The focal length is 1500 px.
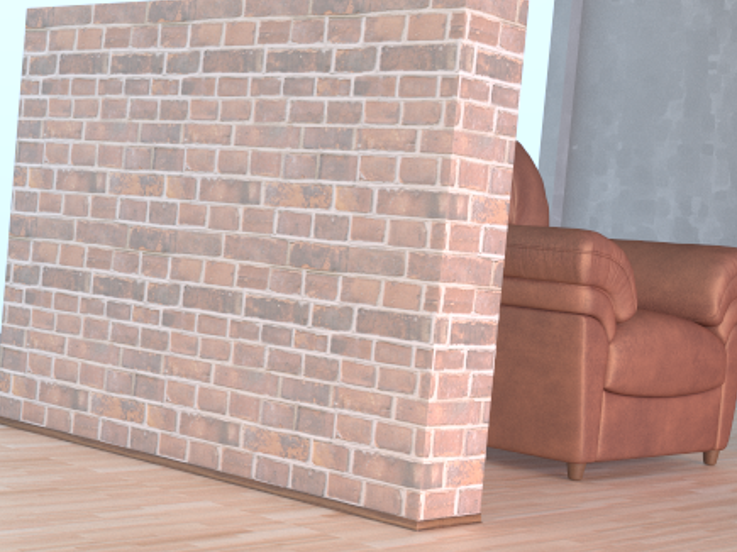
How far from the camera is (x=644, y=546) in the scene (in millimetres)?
2959

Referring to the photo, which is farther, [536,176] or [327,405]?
[536,176]

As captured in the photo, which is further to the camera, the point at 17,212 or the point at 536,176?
the point at 536,176

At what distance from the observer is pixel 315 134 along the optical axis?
3115 mm

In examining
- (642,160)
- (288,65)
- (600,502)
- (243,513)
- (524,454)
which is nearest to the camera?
(243,513)

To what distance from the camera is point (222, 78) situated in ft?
10.9

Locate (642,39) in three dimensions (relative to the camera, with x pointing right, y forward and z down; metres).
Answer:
(1.24, 6.84, -1.07)

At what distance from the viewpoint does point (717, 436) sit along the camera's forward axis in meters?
4.24

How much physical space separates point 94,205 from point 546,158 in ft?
12.4

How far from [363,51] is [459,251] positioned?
0.46 meters

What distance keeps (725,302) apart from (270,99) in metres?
1.60

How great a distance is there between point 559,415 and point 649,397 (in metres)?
0.35

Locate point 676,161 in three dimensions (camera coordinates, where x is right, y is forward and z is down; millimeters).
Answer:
(1366, 6699, -506)

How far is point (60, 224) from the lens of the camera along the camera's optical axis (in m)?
3.67

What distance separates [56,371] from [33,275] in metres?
0.26

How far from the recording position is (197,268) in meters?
3.34

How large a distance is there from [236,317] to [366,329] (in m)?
0.38

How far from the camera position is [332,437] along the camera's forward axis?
305 cm

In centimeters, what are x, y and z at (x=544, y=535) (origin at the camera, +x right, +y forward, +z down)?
(35, 297, 51)

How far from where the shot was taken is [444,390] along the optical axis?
2922 millimetres

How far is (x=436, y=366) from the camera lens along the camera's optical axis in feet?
9.50

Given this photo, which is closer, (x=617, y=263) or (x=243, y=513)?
(x=243, y=513)

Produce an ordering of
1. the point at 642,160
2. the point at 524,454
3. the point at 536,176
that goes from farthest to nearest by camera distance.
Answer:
the point at 642,160 → the point at 536,176 → the point at 524,454
